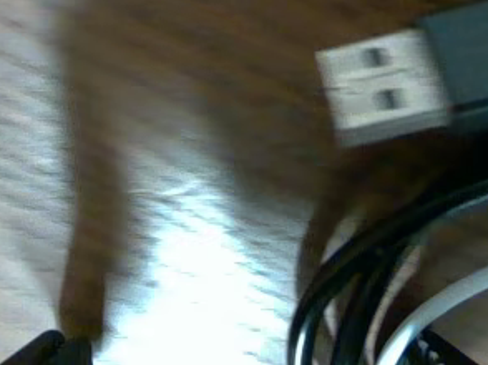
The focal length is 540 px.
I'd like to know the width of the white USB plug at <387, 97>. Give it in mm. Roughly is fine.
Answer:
13 millimeters
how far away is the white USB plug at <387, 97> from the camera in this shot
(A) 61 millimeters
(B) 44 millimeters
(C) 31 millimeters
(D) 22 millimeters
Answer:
A
